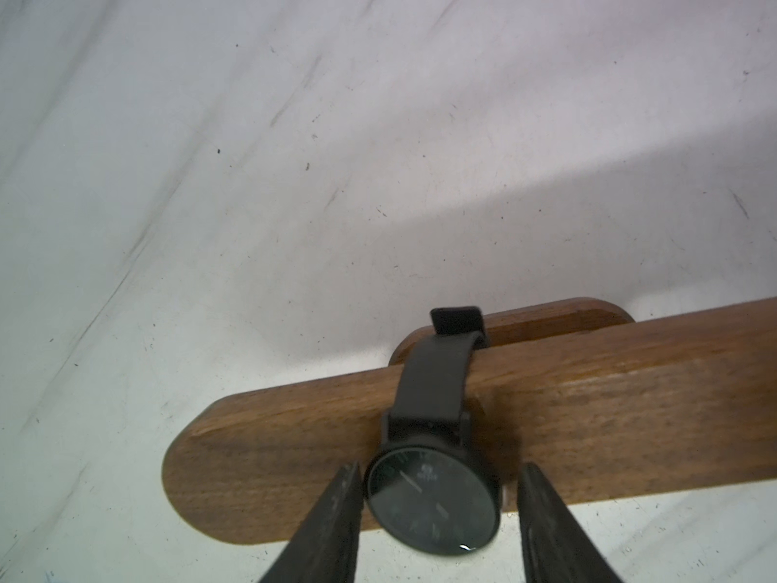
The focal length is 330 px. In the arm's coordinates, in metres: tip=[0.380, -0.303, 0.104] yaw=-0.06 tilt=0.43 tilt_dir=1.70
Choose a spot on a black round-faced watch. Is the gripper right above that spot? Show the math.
Black round-faced watch: pixel (431, 480)
Where the gripper would land: (433, 478)
Offset right in the picture ≈ 0.000 m
Offset up in the picture ≈ 0.004 m
Picture right, in the arm's axes = (cos(yaw), sin(yaw)) = (cos(-0.06), sin(-0.06)) = (0.998, -0.060)
Picture up, in the arm's axes = (-sin(yaw), cos(yaw)) = (0.060, 0.998)
Move = offset right * picture right + offset up * picture up = 0.000 * (0.998, -0.060) + 0.004 * (0.060, 0.998) = (0.000, 0.004) m
New position = tip + move = (0.380, -0.303) + (0.000, 0.004) = (0.380, -0.299) m
Length of the move = sqrt(0.000^2 + 0.004^2) = 0.004 m
Lined up (within 0.02 m)? 0.004 < 0.02, so yes
